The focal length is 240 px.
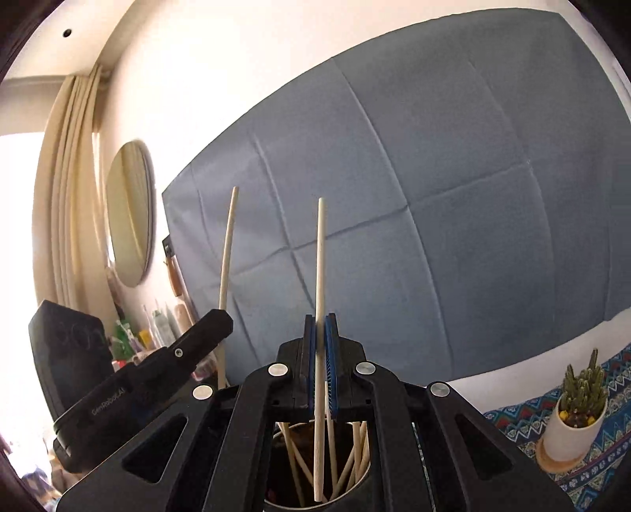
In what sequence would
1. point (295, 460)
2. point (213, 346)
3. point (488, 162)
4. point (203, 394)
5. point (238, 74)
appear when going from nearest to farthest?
point (203, 394) → point (213, 346) → point (295, 460) → point (488, 162) → point (238, 74)

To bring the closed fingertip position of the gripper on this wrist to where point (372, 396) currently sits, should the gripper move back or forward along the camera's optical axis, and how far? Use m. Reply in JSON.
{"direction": "back", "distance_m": 0.064}

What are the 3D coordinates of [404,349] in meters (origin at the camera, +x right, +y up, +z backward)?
(0.147, -0.142, -0.361)

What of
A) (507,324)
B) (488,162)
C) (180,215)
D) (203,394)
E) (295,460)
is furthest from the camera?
(180,215)

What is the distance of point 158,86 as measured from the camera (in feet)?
1.803

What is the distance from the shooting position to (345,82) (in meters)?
0.318

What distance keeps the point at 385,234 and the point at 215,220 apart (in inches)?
14.10

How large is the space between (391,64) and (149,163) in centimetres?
74.2

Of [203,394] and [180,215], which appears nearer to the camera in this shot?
[203,394]

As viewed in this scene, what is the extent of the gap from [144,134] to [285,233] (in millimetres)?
718

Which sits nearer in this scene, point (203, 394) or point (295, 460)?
point (203, 394)

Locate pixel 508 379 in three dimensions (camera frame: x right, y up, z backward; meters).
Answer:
(0.331, -0.200, -0.278)

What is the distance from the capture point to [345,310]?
394 mm

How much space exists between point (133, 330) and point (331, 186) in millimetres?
1107

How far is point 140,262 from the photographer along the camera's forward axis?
706 mm

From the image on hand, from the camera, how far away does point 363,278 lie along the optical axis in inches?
14.59

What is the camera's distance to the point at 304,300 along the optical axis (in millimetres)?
426

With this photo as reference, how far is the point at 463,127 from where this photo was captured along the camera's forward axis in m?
0.259

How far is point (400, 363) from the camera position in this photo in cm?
36.8

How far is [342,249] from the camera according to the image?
0.377m

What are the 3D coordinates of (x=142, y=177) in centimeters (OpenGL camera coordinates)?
(-56.7, 28.2, -61.7)

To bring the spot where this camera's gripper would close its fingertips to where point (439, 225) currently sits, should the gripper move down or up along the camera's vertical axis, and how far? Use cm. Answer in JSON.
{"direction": "up", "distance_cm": 8.8}

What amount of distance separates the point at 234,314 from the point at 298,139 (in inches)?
15.50

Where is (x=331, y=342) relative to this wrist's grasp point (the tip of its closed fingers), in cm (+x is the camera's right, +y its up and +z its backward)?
(0.6, 0.4, 3.4)

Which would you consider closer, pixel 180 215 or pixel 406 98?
pixel 406 98

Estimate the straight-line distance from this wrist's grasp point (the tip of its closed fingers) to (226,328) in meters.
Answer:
0.057

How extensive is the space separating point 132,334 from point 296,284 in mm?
788
